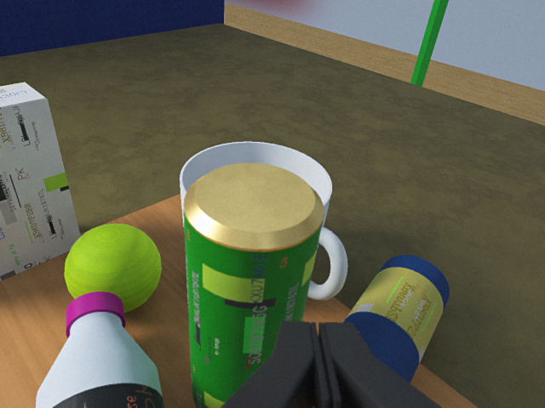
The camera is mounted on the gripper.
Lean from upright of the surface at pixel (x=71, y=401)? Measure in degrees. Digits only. 70
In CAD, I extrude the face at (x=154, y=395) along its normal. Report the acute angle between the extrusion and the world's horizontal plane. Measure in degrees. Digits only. 29
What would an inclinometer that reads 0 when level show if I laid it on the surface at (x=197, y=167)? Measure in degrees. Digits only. 89
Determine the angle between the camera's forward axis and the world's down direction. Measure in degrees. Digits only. 54
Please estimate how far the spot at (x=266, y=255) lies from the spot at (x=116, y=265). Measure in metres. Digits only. 0.131
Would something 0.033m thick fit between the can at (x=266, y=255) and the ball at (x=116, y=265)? yes
